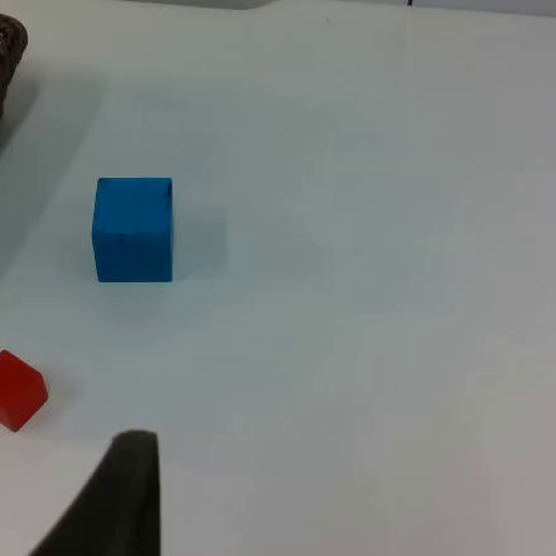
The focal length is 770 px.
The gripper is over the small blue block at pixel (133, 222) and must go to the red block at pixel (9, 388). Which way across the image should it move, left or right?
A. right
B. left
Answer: B.
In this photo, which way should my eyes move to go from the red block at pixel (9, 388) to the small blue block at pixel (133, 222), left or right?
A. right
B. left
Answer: A.
